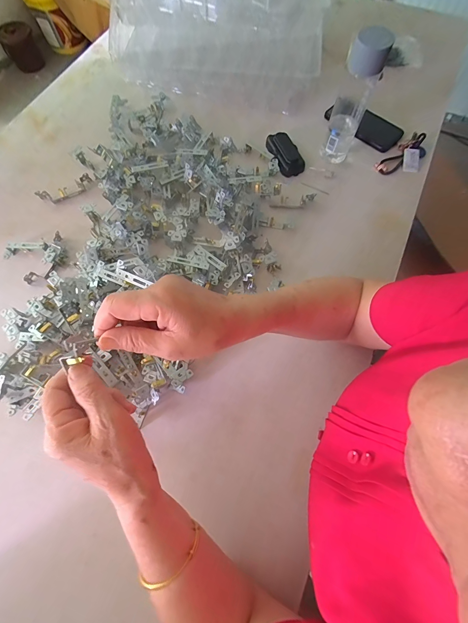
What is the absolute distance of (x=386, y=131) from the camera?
64.1 cm

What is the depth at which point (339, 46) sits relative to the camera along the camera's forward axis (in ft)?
2.406

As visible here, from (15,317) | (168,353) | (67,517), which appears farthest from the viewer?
(15,317)

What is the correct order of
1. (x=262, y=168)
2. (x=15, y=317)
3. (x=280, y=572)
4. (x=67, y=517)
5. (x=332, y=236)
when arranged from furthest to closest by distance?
1. (x=262, y=168)
2. (x=332, y=236)
3. (x=15, y=317)
4. (x=67, y=517)
5. (x=280, y=572)

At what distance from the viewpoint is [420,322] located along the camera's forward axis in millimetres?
284

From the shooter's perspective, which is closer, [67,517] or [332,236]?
[67,517]

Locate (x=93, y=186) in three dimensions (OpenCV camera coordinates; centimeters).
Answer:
(-28.9, -25.8, 57.9)

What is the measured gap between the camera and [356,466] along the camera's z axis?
279 mm

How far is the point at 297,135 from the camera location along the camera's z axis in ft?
2.132

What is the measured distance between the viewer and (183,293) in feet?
0.807

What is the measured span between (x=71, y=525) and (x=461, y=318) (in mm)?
532

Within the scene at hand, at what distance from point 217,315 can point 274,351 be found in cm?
22.6

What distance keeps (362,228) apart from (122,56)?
2.027 ft

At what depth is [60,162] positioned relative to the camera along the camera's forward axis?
2.016 feet

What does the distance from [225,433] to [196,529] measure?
0.423 ft

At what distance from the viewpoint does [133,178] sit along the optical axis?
1.775ft

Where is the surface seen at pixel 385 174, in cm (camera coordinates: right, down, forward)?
(31.6, -28.6, 58.5)

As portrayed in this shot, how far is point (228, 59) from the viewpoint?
59.2 cm

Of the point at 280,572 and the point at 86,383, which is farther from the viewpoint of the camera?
the point at 280,572

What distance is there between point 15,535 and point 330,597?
16.29 inches

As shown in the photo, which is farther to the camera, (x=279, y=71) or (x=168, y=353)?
(x=279, y=71)

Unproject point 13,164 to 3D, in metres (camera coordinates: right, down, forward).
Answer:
(-0.477, -0.318, 0.605)

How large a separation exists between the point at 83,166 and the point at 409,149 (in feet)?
2.277
